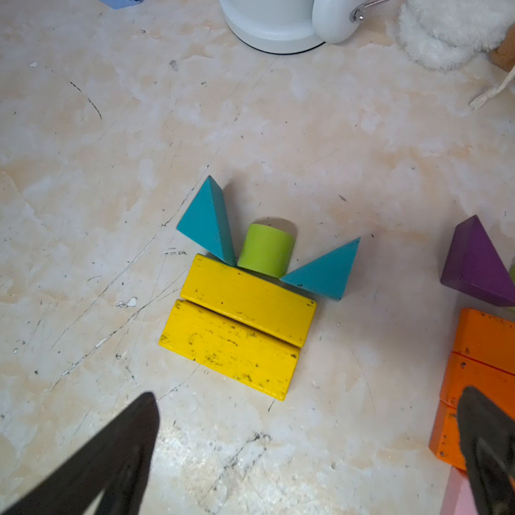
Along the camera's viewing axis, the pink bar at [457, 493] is 18cm out.
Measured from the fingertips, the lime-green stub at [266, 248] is 12cm away.
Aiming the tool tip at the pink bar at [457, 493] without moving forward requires 9cm right and 12cm down.
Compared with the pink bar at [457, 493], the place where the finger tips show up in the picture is higher.
